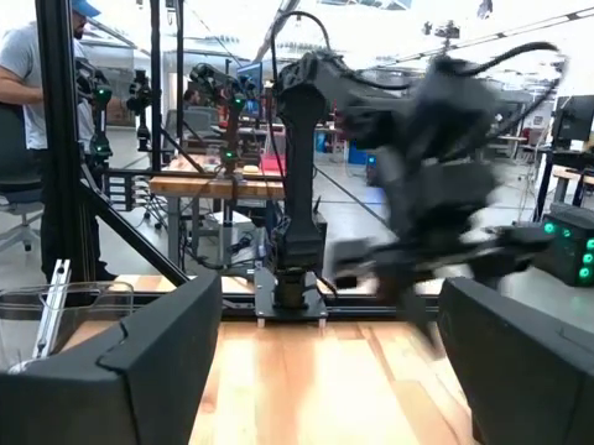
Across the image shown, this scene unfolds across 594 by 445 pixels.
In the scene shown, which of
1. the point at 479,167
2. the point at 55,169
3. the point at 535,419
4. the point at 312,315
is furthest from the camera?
the point at 312,315

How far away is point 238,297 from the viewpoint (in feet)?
2.457

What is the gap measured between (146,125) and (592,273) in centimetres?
319.7

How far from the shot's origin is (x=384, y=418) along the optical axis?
19.66 inches

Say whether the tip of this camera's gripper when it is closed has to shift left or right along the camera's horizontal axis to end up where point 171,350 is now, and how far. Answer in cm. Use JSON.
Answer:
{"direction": "left", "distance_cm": 3.3}

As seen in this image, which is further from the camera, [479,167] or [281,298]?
[281,298]

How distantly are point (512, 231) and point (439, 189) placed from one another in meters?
0.075

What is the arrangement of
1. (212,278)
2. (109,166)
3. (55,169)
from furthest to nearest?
(109,166), (55,169), (212,278)

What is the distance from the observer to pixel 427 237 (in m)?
0.326

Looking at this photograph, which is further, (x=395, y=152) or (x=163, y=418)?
(x=395, y=152)

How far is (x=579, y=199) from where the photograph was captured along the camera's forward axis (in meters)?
3.366

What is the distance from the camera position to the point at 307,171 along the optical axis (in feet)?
2.131

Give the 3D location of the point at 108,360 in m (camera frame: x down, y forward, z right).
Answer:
(0.021, 0.060, -0.028)

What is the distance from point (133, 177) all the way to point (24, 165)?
1.350 m

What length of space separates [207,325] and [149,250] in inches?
23.86

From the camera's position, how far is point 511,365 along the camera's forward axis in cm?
7.5

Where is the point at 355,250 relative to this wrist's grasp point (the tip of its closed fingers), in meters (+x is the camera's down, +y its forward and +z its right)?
(0.005, 0.216, 0.037)

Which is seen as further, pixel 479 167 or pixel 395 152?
pixel 395 152

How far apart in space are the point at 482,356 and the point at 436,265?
0.254m

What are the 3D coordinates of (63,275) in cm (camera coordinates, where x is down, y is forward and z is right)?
(8.3, 62.7, -36.6)

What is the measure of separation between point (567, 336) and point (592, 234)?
350.1 cm

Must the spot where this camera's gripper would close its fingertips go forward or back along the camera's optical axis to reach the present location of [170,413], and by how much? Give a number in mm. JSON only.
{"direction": "back", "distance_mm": 36}

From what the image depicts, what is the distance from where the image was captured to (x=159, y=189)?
1.803 metres

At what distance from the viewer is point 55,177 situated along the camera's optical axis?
0.595 metres

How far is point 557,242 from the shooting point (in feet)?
10.308

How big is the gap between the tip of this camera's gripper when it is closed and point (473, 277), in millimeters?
274

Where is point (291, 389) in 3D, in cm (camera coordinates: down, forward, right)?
(22.4, 53.8, -0.7)
